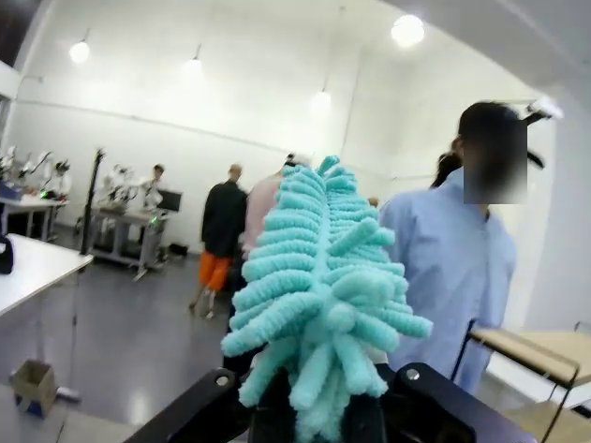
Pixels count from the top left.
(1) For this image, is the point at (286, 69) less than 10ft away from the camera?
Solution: no
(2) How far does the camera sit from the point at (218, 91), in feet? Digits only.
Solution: 19.2
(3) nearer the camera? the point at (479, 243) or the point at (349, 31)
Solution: point at (479, 243)
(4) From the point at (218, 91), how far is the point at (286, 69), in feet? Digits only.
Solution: 4.3
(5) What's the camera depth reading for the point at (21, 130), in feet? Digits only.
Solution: 17.1
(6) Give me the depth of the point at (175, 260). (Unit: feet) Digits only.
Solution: 18.7
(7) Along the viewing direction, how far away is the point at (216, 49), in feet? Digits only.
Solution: 18.7
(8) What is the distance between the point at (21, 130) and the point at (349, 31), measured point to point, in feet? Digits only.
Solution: 23.2
